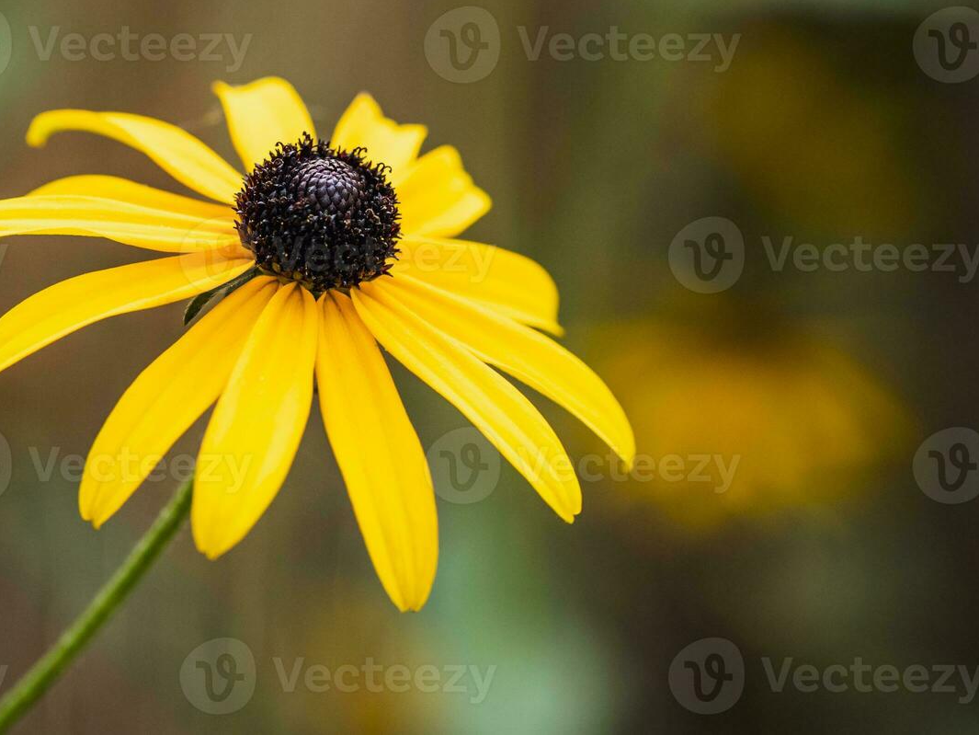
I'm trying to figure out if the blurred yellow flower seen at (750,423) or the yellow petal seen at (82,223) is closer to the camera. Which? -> That's the yellow petal.
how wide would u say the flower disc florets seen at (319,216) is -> About 1.7 cm.
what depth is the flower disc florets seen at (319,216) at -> That's 14.0 cm.
